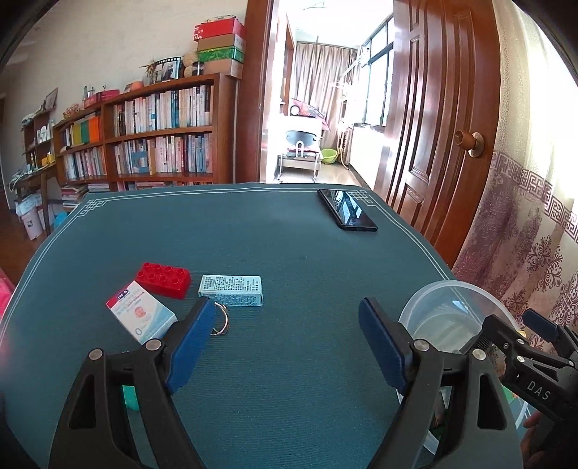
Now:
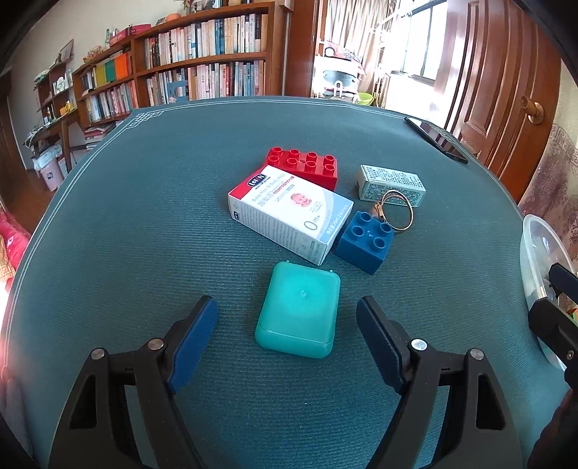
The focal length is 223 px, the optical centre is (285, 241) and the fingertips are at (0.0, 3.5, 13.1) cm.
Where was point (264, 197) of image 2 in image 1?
[121, 309]
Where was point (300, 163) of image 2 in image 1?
[156, 277]
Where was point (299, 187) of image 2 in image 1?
[143, 301]
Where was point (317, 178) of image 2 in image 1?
[166, 290]
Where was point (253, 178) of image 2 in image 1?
[121, 292]
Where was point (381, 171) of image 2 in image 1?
[218, 280]
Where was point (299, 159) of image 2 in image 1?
[157, 273]
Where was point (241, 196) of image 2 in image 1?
[111, 306]
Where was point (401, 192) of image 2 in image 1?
[232, 298]
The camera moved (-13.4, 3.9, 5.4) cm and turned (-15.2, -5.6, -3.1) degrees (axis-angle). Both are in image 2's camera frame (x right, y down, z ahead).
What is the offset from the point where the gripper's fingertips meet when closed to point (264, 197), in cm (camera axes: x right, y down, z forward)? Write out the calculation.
In image 1: (121, 309)
Lens distortion: too large to triangulate
Depth by eye ≈ 14.3 cm
Right of the camera = (x - centre x) * depth / focal length = (264 - 285) * 14.3 / 223 = -1.3 cm
Down from the camera = (y - centre y) * depth / focal length = (197 - 241) * 14.3 / 223 = -2.8 cm
Offset = (right, down, depth) - fingertips = (-1.3, -2.8, 14.3) - (0.0, 3.5, 13.1) = (-1.3, -6.3, 1.2) cm
Between the fingers? no
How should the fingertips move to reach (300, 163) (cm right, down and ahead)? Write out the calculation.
In image 1: (156, 277)
Lens distortion: too large to triangulate
Depth by eye ≈ 18.3 cm
Right of the camera ≈ 1.2 cm
Down from the camera ≈ -6.7 cm
Offset = (right, down, depth) - fingertips = (1.2, -6.7, 18.3) - (0.0, 3.5, 13.1) = (1.2, -10.2, 5.2) cm
Between the fingers? no
